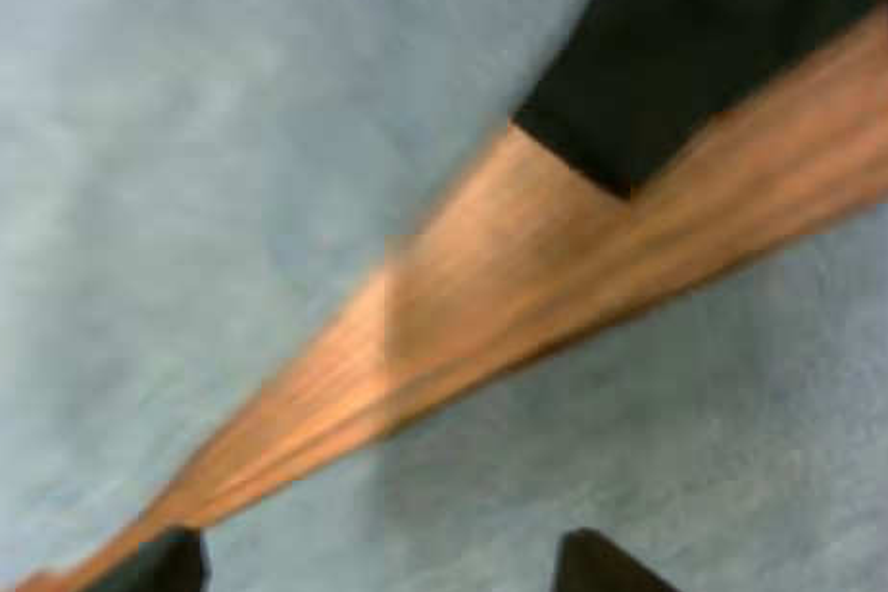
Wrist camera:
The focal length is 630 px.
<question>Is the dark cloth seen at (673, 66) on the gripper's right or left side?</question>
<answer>right</answer>
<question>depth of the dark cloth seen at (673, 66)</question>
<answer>approx. 14.2 centimetres</answer>
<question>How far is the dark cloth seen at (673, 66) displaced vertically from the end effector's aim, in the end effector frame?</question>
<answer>6.8 centimetres up</answer>
